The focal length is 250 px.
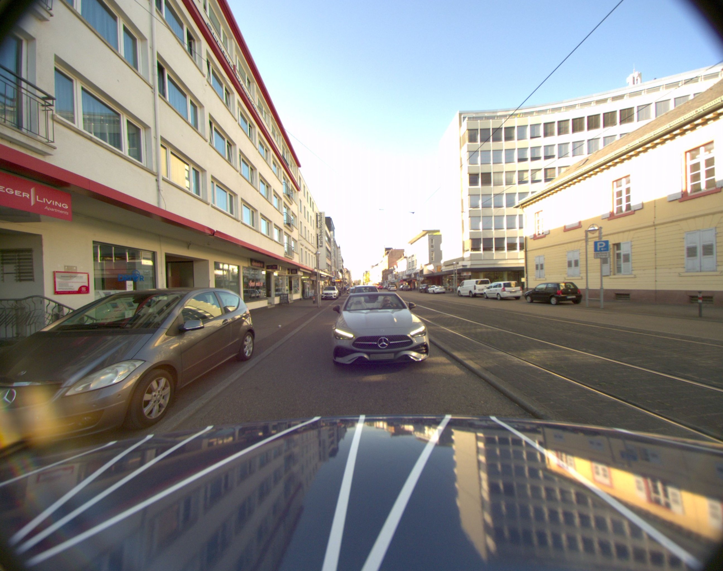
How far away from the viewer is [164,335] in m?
3.26

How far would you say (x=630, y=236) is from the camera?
15.3 meters

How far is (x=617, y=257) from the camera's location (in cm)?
1630

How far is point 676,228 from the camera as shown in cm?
1309

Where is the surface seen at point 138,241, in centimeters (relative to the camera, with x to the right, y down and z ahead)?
(-673, -139, 760)

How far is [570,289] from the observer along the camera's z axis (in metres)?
15.7

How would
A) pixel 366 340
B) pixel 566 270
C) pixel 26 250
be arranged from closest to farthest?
pixel 366 340 < pixel 26 250 < pixel 566 270

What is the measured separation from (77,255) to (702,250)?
77.9ft

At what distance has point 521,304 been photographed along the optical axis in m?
18.1

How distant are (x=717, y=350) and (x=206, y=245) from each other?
14.8 meters

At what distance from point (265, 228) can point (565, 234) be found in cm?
2332

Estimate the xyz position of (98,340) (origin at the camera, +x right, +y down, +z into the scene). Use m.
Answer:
(-3.16, 0.63, 3.04)

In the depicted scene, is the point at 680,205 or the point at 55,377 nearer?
the point at 55,377

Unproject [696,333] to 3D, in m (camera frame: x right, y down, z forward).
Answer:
(9.83, 1.34, 7.49)

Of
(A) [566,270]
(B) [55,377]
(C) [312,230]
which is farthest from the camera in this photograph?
(C) [312,230]

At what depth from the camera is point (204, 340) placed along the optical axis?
3.94 meters

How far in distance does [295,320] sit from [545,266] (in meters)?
21.8

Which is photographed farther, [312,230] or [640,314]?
[312,230]

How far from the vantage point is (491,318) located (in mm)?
11276

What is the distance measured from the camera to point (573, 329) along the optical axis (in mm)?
8102

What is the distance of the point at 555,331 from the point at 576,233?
51.8 feet

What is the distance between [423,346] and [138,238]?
8743 mm

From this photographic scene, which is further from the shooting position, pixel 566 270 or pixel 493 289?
pixel 493 289
